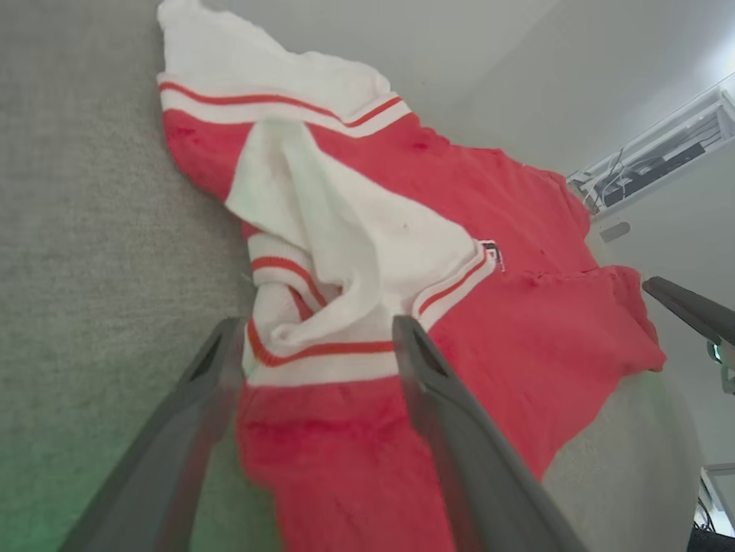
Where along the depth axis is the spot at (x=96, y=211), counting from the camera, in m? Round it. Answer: The spot at (x=96, y=211) sits about 0.13 metres away.
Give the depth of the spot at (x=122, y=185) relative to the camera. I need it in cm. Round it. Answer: It's roughly 14 centimetres from the lens.
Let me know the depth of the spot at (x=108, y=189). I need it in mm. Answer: I'd say 133 millimetres.
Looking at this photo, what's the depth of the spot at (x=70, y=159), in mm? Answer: Its depth is about 130 millimetres.
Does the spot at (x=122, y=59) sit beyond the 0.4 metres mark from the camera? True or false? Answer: False
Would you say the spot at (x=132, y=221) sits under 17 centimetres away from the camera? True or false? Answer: True
